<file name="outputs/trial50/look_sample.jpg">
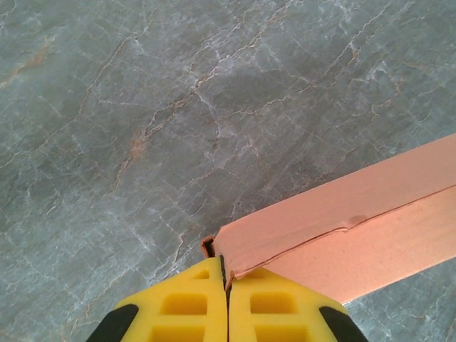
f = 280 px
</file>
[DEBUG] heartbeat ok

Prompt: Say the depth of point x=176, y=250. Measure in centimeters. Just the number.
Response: 20.2

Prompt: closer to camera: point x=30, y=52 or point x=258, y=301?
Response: point x=258, y=301

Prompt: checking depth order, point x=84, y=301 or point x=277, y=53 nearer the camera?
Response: point x=84, y=301

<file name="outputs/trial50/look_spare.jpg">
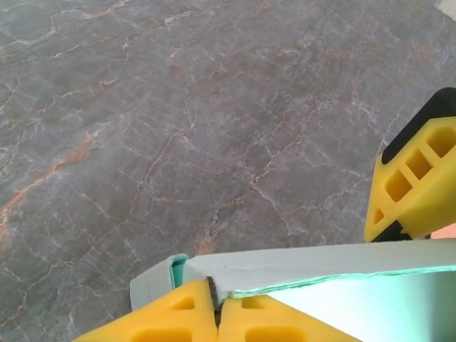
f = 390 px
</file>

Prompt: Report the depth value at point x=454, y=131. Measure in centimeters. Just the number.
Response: 14.3

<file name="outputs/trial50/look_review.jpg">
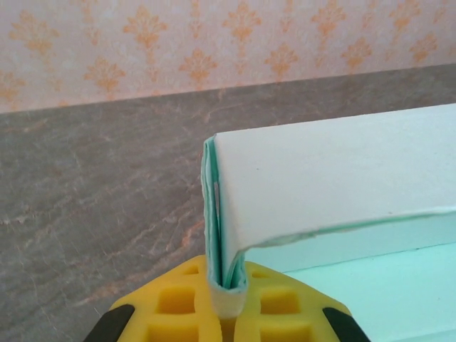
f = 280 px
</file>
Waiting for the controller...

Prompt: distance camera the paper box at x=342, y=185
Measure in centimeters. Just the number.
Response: 6.7

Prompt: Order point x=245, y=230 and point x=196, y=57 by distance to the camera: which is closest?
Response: point x=245, y=230

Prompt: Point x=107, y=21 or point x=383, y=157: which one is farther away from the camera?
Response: point x=107, y=21

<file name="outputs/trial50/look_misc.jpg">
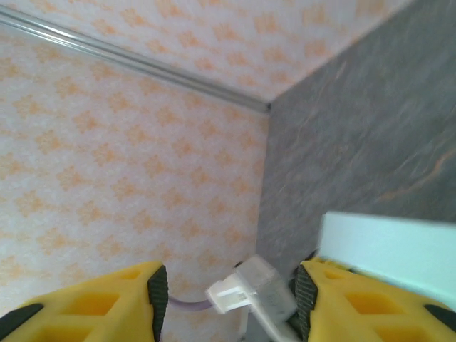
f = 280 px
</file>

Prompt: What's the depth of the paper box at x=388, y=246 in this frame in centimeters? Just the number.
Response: 18.7

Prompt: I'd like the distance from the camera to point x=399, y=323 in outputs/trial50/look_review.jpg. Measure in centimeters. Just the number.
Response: 14.0

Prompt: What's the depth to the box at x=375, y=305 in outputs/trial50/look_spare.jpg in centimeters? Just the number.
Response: 12.1

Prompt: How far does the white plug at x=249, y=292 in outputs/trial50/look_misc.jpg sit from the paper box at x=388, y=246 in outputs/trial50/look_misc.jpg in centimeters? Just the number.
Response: 10.2

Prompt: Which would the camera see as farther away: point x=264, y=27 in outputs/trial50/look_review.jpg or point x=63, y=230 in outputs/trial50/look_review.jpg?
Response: point x=264, y=27 in outputs/trial50/look_review.jpg

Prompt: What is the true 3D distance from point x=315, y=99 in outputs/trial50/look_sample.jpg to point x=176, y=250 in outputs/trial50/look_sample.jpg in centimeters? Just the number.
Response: 16.1

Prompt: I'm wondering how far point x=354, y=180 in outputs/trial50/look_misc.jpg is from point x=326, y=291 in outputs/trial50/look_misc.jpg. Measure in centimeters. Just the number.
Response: 43.1

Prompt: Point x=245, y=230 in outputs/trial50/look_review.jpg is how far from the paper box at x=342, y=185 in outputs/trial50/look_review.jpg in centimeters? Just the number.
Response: 2.6

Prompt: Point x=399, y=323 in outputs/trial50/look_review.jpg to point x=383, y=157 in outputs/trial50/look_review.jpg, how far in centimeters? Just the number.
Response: 11.5

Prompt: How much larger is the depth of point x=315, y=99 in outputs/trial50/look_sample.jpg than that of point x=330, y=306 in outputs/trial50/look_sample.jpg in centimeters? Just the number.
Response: 16.6

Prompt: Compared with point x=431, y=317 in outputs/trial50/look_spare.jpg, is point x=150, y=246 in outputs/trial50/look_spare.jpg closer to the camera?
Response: no

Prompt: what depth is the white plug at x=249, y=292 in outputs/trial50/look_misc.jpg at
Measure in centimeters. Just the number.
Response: 20.4

